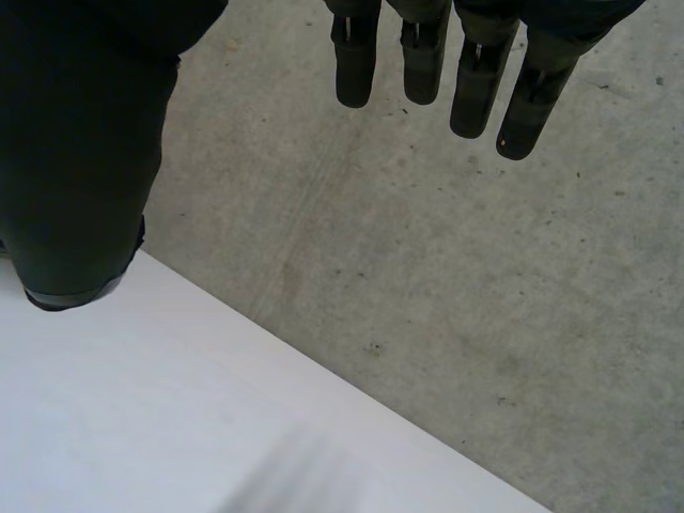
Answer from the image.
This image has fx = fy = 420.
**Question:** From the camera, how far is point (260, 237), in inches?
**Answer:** 28.7 in.

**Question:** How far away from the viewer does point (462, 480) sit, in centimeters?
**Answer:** 57.3 cm.

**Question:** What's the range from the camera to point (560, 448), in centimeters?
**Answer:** 60.8 cm.

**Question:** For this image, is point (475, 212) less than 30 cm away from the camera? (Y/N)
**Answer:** N.

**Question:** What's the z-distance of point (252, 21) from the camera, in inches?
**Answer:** 28.1 in.

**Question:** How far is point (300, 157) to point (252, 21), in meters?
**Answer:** 0.250 m.

